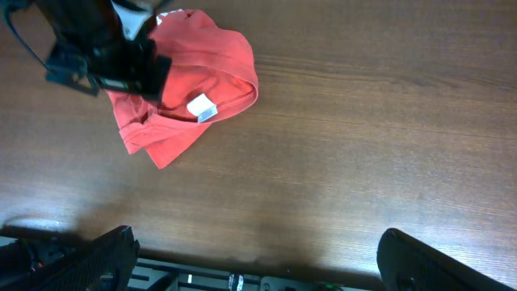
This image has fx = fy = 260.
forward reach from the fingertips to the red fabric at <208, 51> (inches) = 13.1
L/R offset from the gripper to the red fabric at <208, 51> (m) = 0.072 to the left
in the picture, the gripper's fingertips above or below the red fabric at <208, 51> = below
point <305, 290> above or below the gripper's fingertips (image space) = below
